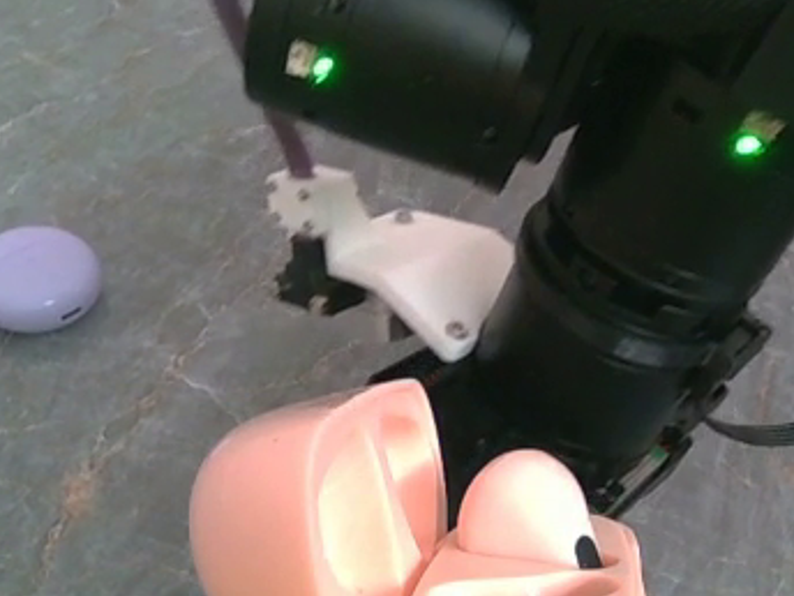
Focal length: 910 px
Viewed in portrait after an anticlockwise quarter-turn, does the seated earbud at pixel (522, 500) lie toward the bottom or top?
top
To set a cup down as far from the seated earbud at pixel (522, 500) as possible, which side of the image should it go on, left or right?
left
